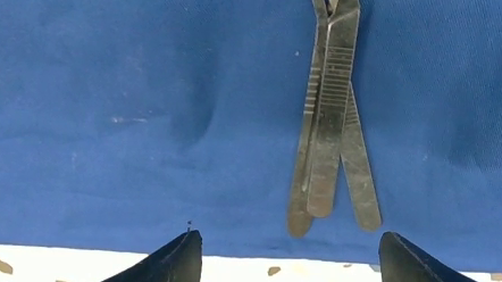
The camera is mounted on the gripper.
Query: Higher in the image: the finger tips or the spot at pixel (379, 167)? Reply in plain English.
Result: The spot at pixel (379, 167) is higher in the image.
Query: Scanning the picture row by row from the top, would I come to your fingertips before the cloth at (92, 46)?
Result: No.
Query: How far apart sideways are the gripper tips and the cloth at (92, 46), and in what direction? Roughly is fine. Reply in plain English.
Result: 7 cm left, roughly.
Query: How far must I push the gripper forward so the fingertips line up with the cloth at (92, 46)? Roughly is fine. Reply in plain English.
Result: It's 5 cm.
